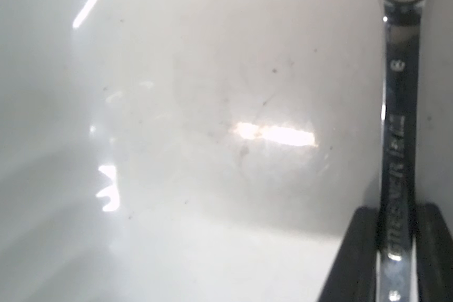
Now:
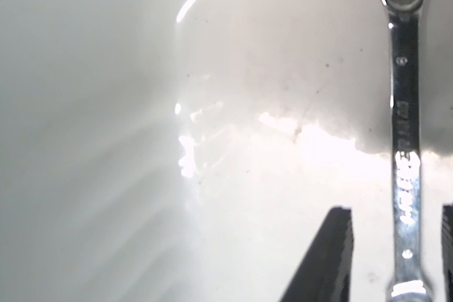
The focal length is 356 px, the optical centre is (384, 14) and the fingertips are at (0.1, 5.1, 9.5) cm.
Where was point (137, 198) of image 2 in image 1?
[47, 242]
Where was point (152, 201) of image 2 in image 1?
[68, 244]
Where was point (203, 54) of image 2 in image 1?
[119, 61]
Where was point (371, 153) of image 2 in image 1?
[332, 175]
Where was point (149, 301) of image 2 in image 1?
out of view
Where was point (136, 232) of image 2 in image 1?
[47, 281]
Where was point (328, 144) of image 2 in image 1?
[280, 167]
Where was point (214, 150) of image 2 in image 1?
[142, 178]
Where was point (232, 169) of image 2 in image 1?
[167, 200]
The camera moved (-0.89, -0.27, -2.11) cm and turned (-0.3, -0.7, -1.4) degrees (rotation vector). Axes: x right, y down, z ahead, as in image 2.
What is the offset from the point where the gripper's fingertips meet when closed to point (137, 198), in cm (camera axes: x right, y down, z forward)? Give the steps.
In image 1: (47, 242)
Lens distortion: small
Corrected for the turn = (47, 242) rotated by (0.3, 0.7, 1.4) degrees = (51, 229)
Disparity in x = 51 - 137 = -86 px
Pixels from centre = 51 - 384 = -333 px
Depth = (focal length · move right - pixels from centre · move ahead) / disparity = (356 · (-0.89) - (-333) · (-2.11)) / (-86) = (-316.84 - 702.63) / (-86) = -1019.47 / (-86) = 11.9 cm
Right of the camera ≈ -8.3 cm
Down from the camera ≈ 5.8 cm
Offset = (right, down, depth) - fingertips = (-8.3, 5.8, 11.9) - (0.1, 5.1, 9.5) = (-8.4, 0.7, 2.4) cm
Between the fingers? no
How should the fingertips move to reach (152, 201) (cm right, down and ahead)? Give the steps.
In image 1: (68, 244)
Lens distortion: small
Corrected for the turn = (68, 244) rotated by (0.3, 0.7, 1.4) degrees = (71, 231)
Disparity in x = 71 - 152 = -81 px
Pixels from centre = 71 - 384 = -313 px
Depth = (focal length · move right - pixels from centre · move ahead) / disparity = (356 · (-0.89) - (-313) · (-2.11)) / (-81) = (-316.84 - 660.43) / (-81) = -977.27 / (-81) = 12.1 cm
Right of the camera ≈ -8.0 cm
Down from the camera ≈ 5.9 cm
Offset = (right, down, depth) - fingertips = (-8.0, 5.9, 12.1) - (0.1, 5.1, 9.5) = (-8.1, 0.8, 2.6) cm
Between the fingers? no
